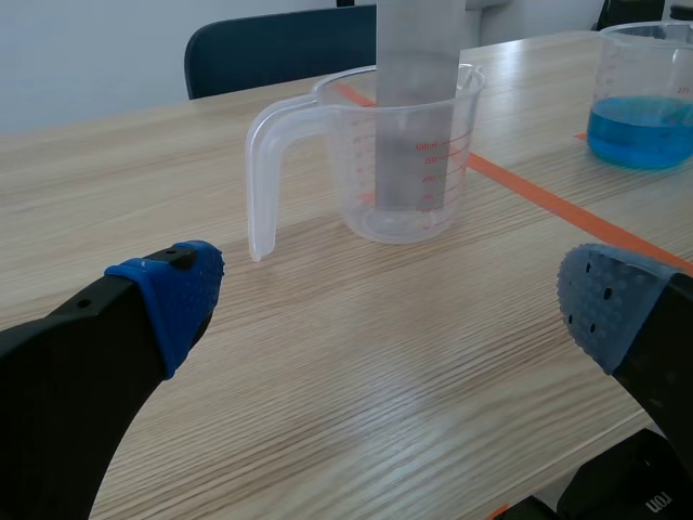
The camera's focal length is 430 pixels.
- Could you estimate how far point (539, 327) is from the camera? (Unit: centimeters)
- ~20.0 cm
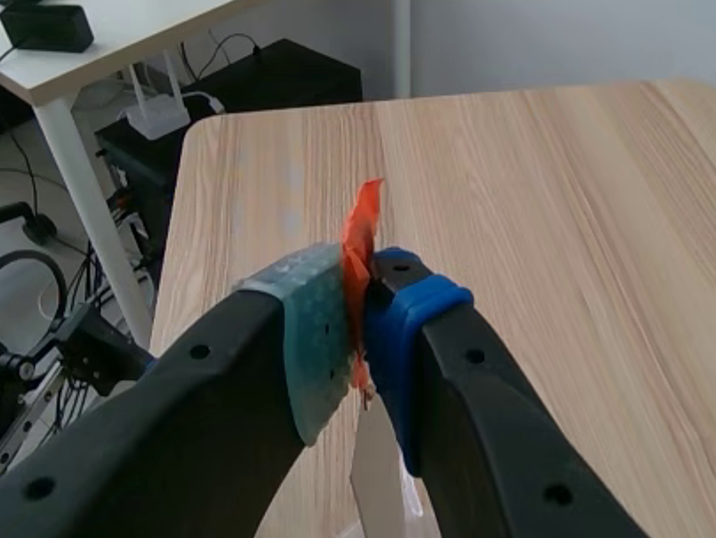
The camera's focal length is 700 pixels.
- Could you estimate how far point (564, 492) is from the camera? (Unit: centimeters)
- ~6.6 cm
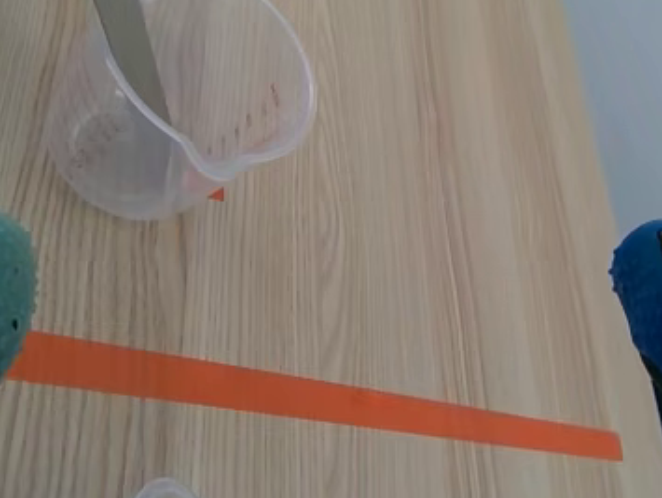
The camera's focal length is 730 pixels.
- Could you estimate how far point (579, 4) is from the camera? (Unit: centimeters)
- ~101.0 cm
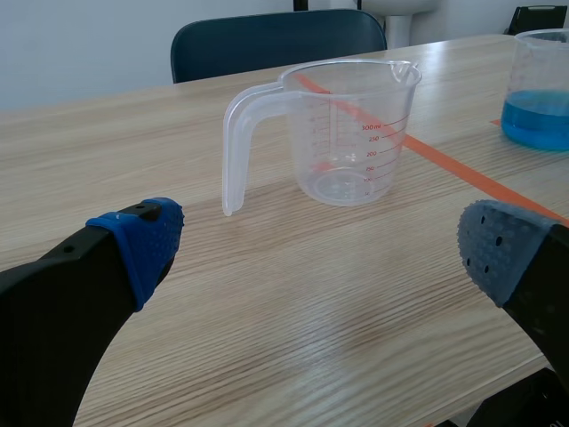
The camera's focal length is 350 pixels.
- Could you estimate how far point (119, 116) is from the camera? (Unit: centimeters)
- ~47.1 cm
